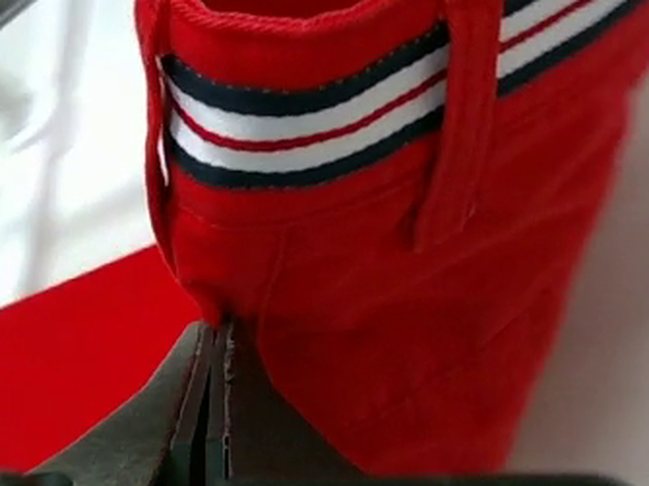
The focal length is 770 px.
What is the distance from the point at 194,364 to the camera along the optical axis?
0.12 meters

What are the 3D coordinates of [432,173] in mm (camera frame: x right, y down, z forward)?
(20, -13, 144)

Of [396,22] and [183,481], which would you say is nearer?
[183,481]

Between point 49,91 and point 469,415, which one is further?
point 49,91

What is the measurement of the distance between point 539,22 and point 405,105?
34 millimetres

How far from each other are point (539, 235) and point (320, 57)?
0.381ft

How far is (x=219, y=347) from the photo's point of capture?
12.6cm

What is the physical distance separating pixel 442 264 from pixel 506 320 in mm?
60

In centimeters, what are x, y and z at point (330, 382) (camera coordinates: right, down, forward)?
(0.1, 3.1, 17.3)

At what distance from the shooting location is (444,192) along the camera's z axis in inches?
5.85

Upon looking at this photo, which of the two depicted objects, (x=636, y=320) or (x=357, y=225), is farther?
(x=636, y=320)

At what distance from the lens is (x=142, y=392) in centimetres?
10.3

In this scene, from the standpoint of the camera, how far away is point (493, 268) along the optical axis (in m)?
0.20

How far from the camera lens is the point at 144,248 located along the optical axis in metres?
0.42

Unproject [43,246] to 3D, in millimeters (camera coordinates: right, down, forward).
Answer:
(-179, 3, 471)

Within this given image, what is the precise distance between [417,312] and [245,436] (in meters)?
0.10

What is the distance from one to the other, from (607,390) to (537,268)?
7.2 centimetres

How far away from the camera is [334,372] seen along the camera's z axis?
17.3 centimetres

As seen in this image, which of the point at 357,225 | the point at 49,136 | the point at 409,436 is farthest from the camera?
the point at 49,136

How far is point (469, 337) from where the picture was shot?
0.21 m

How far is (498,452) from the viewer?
0.825ft

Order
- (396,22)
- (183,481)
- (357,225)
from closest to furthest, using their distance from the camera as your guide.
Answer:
(183,481) < (396,22) < (357,225)

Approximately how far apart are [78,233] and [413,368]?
0.33 metres
